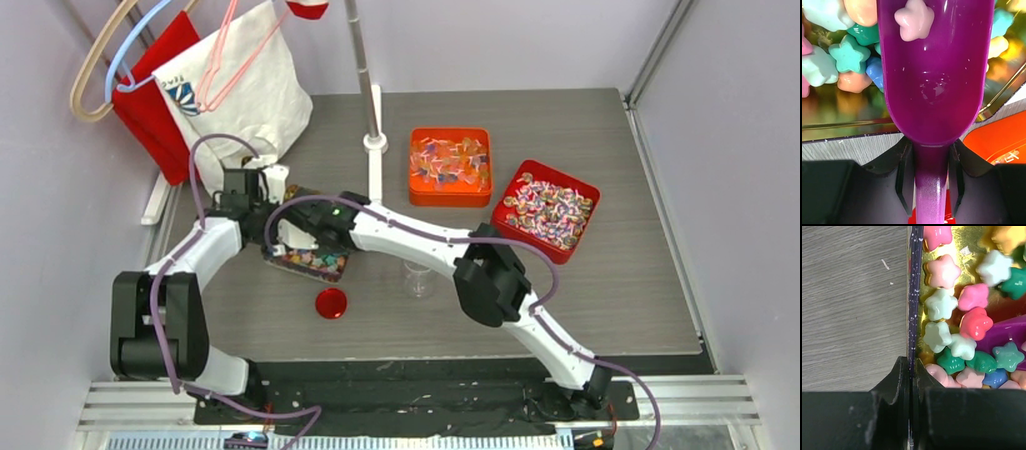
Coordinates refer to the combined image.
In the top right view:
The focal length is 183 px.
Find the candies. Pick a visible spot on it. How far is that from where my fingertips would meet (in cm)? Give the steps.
Where the fingertips would meet: at (932, 134), depth ~ 14.9 cm
Candies: at (827, 56), depth ~ 10.9 cm
Forward = object depth - fingertip depth = 10.9 - 14.9 = -4.0 cm
Right of the fingertips ~ -6.2 cm
Down from the fingertips ~ -5.1 cm
Straight-line distance = sqrt(forward**2 + right**2 + down**2) = sqrt((-4.0)**2 + (-6.2)**2 + (-5.1)**2) = 9.0 cm
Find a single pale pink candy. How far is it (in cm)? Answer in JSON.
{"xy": [914, 18], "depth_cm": 9.9}
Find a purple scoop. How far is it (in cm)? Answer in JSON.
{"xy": [935, 83], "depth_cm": 13.0}
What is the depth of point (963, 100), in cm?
12.1
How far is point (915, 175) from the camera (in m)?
0.116
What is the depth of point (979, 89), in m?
0.113
